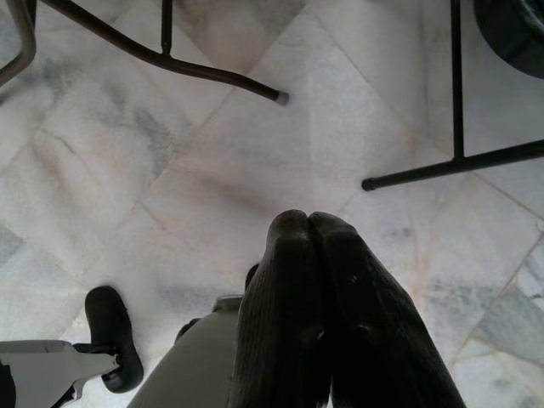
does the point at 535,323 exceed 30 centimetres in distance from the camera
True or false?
true
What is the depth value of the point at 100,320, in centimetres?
about 60.7 centimetres
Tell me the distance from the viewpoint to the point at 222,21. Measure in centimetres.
about 71.8 centimetres
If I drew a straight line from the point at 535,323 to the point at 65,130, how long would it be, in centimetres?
about 97.6 centimetres
